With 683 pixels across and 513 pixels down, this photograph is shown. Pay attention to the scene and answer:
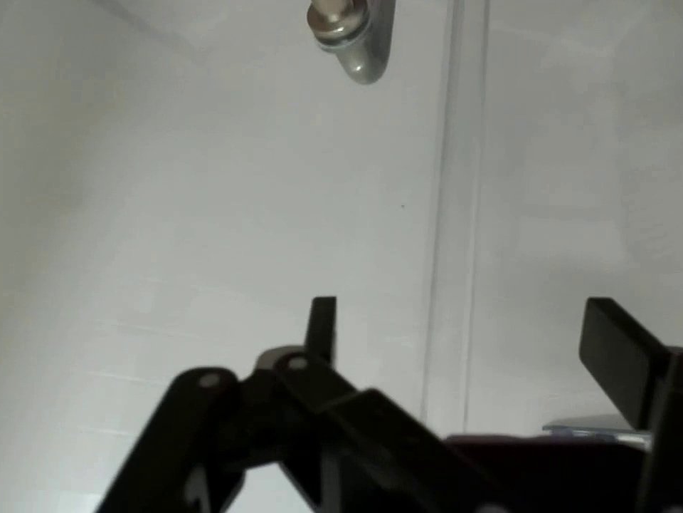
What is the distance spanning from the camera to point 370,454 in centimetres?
8.5

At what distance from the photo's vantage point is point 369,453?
8.5 cm

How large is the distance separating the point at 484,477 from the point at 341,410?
29 mm

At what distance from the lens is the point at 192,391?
11.0 cm

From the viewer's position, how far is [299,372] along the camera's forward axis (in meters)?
0.116

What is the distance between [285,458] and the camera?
0.389 ft

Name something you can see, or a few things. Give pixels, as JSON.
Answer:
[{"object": "metal fitting", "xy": [337, 22]}]

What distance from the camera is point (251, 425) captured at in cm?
11.4

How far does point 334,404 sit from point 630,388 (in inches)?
3.35

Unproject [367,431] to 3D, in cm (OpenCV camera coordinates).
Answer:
(0.5, 3.0, 8.9)

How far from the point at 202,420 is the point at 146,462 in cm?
1.3

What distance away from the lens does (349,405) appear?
9.7cm

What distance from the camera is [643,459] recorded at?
0.295ft

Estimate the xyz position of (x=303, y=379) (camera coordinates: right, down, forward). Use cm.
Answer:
(-0.8, 2.7, 11.4)
